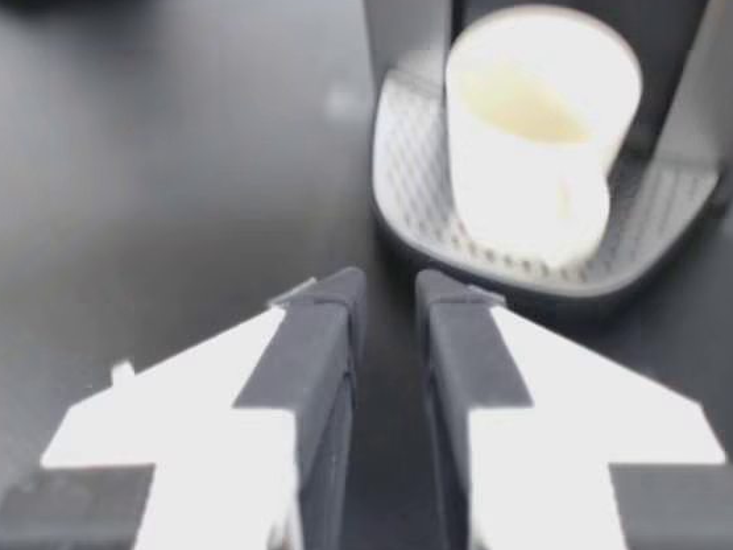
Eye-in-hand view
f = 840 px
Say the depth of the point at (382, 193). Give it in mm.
Approximately 440 mm.
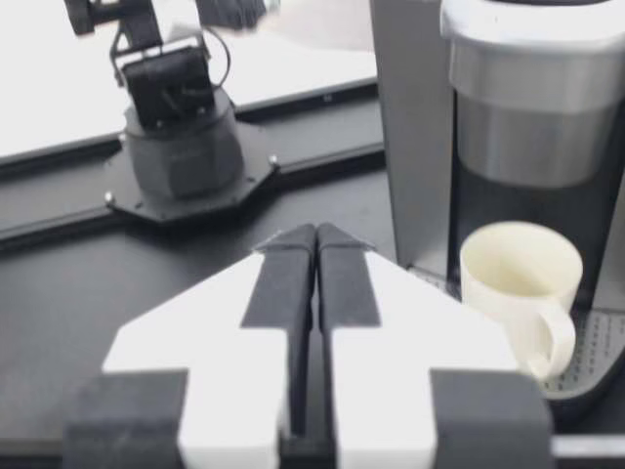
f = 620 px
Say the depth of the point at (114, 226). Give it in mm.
Approximately 715 mm.
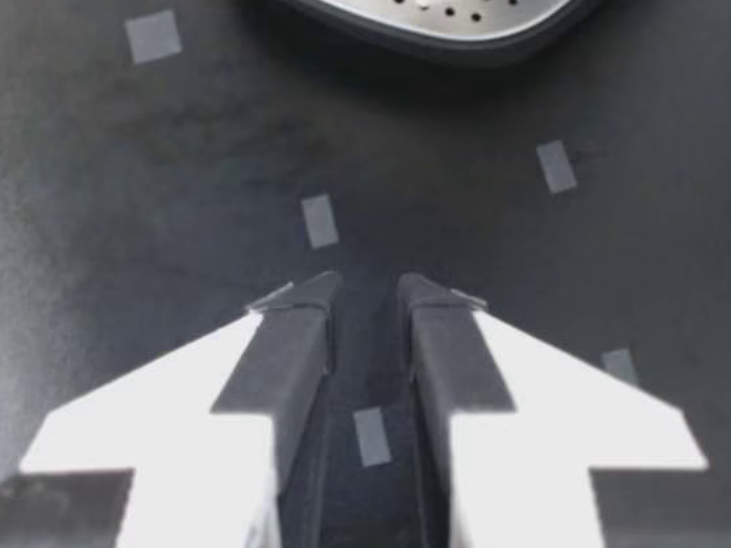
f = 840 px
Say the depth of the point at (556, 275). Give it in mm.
Approximately 299 mm.
